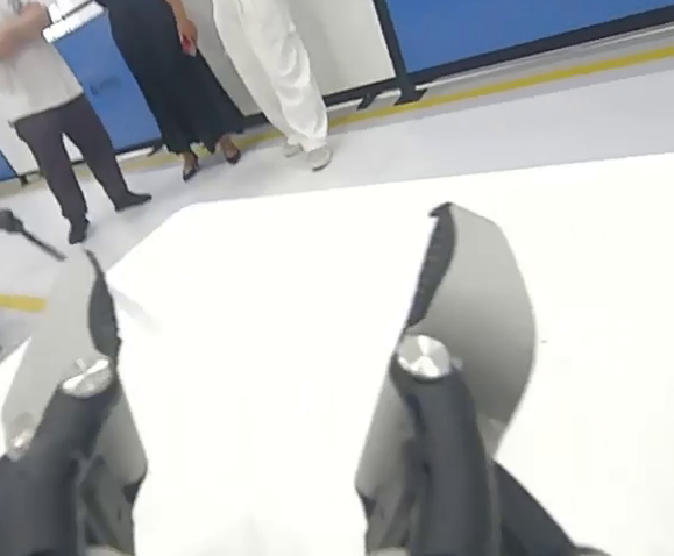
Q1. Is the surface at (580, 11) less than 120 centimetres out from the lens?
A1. no

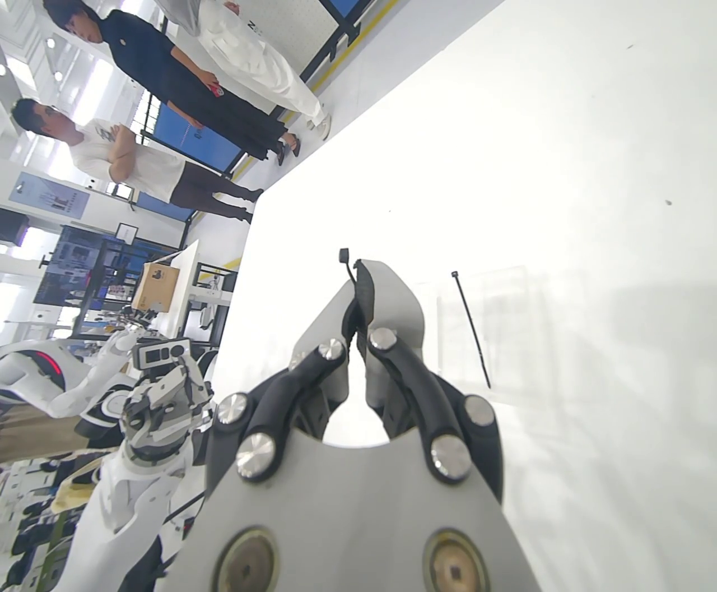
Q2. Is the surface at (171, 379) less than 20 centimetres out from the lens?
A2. no

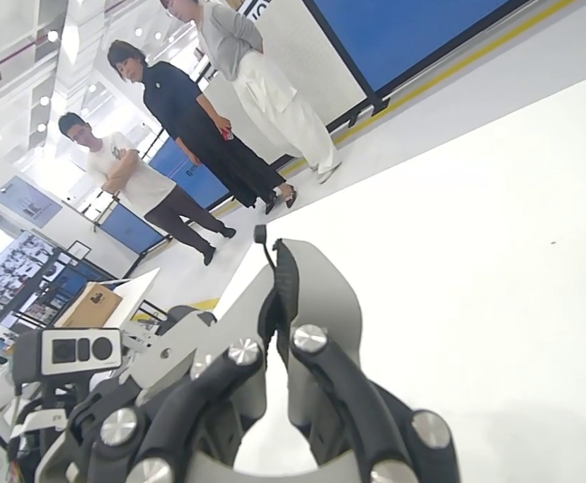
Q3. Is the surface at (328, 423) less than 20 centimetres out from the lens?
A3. yes

